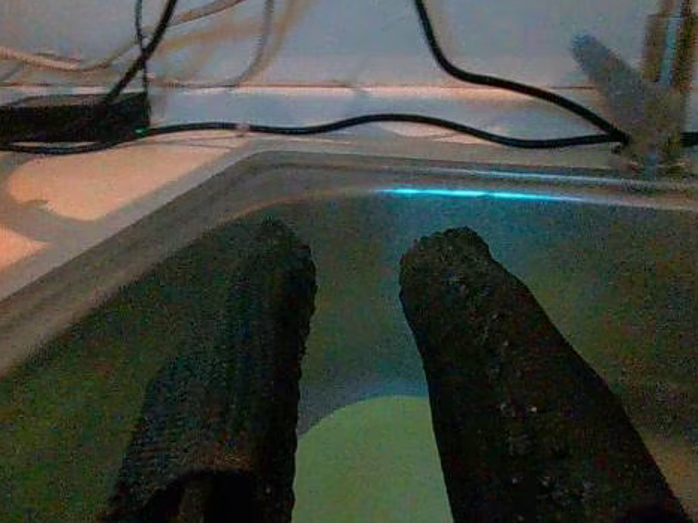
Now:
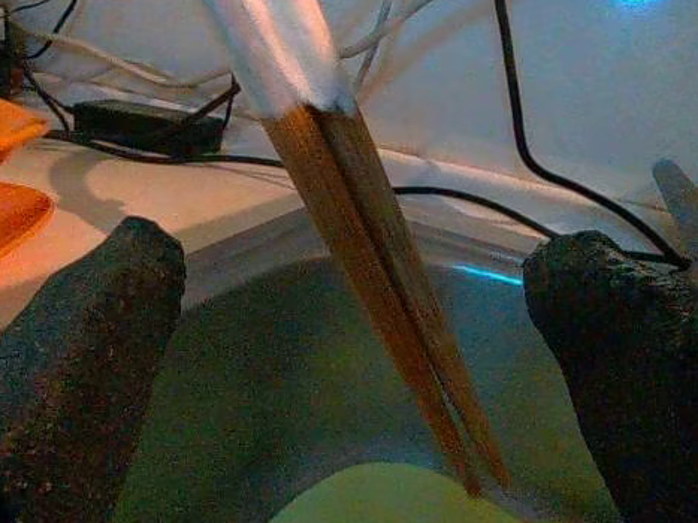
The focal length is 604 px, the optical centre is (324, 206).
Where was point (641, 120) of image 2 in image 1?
out of view
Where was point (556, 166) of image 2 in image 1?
[484, 67]
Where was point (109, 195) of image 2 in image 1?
[31, 195]
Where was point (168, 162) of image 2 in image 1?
[95, 148]
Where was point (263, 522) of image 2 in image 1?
hidden
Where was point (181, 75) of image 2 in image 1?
[91, 56]
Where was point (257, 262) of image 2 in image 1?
[187, 229]
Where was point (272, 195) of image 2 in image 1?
[205, 158]
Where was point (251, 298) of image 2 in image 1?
[185, 267]
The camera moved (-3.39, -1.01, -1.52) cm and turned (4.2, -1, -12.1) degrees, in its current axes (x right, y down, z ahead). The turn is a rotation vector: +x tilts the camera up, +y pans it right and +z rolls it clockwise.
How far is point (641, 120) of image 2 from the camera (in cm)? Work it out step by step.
Same point in image 1: out of view, so can't triangulate
Depth by eye: about 38.5 cm
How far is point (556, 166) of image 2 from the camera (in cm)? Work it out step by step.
Same point in image 1: (484, 67)
Lens distortion: small
With the camera's turn undone = (484, 67) rotated by (-4.2, 1, 12.1) degrees = (514, 149)
Parallax in x = 514 - 556 = -42 px
Pixels from centre = 514 - 324 = 190 px
Depth = (focal length * move right - pixels from centre * move ahead) / parallax = (604 * (-3.39) - 190 * (-1.52)) / (-42) = (-2047.56 - (-288.8)) / (-42) = -1758.76 / (-42) = 41.9 cm
